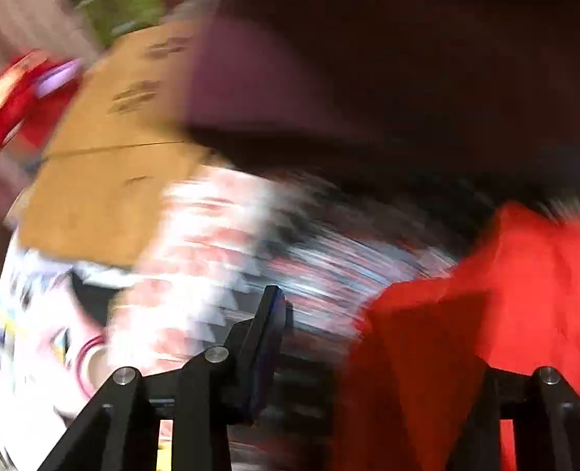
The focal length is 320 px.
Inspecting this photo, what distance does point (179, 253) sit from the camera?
0.601 ft

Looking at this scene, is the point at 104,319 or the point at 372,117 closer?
the point at 372,117

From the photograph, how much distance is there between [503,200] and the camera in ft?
0.468

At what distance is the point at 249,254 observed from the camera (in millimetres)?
158

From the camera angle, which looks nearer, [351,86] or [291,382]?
[351,86]

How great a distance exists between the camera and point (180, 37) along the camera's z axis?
0.503 meters

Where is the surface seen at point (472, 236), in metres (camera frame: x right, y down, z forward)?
(0.091, 0.002, 0.142)

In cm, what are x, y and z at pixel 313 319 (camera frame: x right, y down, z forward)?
(1.0, 3.8, 13.9)

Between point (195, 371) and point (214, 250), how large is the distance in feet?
0.322

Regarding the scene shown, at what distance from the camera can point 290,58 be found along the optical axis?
68mm

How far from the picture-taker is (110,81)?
0.482m

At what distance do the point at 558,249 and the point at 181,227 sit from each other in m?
0.215

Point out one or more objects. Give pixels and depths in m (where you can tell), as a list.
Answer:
- red cloth (566,347)
- brown cardboard box (110,171): 0.381 m

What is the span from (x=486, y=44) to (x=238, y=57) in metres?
0.062

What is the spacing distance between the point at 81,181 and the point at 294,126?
0.432 metres

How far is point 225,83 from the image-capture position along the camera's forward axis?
2.92 inches

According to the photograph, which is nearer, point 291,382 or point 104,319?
point 291,382

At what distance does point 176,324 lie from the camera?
6.81 inches
